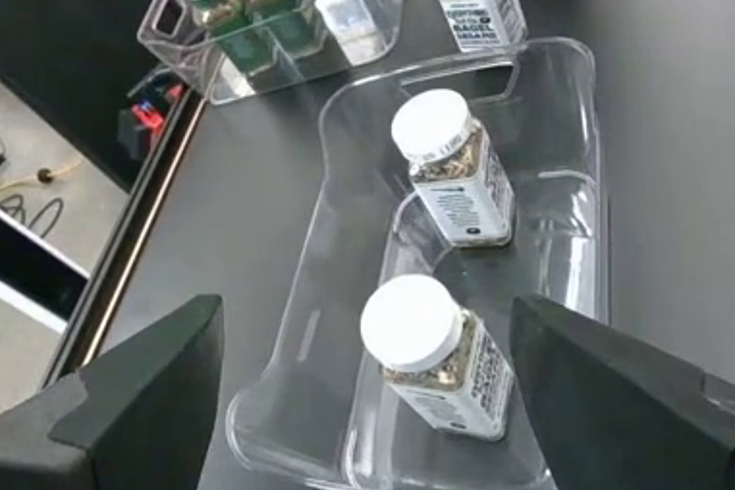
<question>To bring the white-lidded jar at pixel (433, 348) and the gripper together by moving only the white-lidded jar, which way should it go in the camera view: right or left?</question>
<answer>left</answer>
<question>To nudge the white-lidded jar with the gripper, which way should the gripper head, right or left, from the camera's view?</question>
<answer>right</answer>
